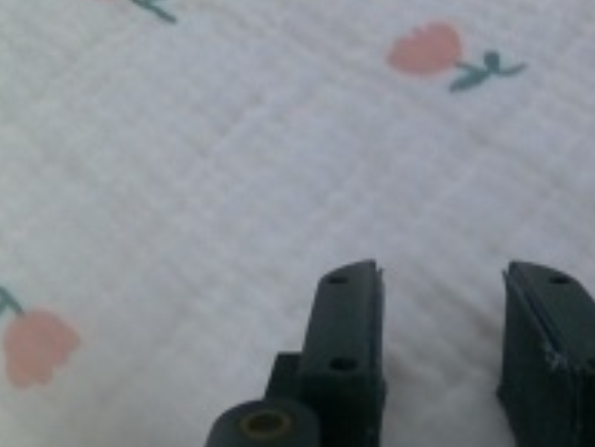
Give a pixel on the cloth, and its distance along the optical axis in cm. If it isn't there, say null. -> [238, 171], 14.6 cm
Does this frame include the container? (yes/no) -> no
For the log: distance between point [568, 168] and point [192, 349]? -> roughly 7.8 cm
